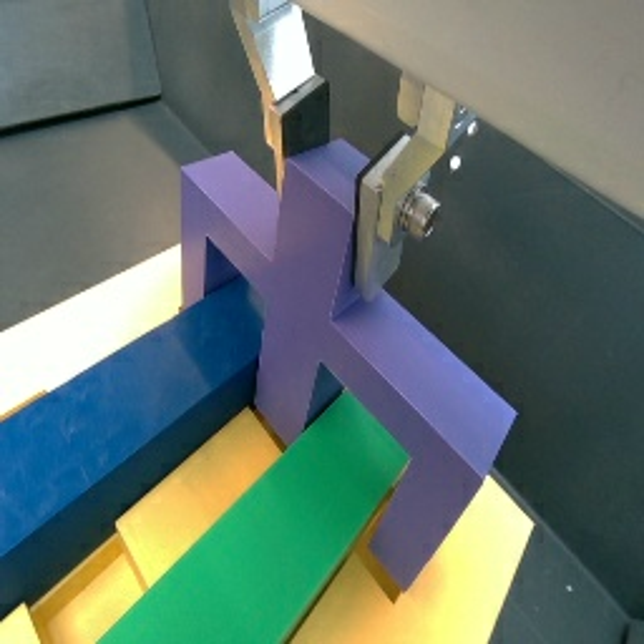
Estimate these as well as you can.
distance between pixel [142, 449] and pixel [96, 240] (centimetres) = 21.2
depth at pixel [96, 597] (centimetres) = 16.3
pixel [235, 333] depth from viewpoint (centimetres) = 18.7
